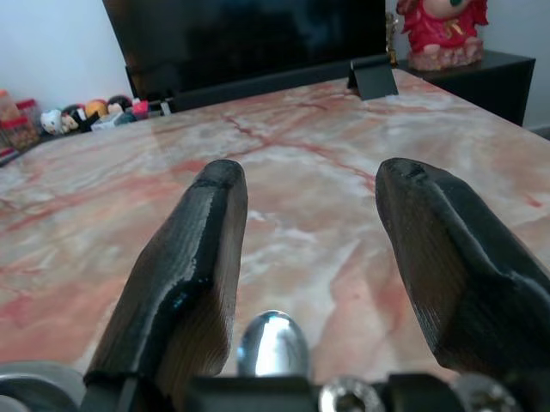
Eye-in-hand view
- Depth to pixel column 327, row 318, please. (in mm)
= 211
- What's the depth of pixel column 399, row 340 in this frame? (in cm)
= 18.9
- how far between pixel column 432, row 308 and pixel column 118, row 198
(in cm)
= 42.9
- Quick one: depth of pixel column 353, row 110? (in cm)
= 55.3
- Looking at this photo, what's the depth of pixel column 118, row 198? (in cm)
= 43.3
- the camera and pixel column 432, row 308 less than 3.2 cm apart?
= no
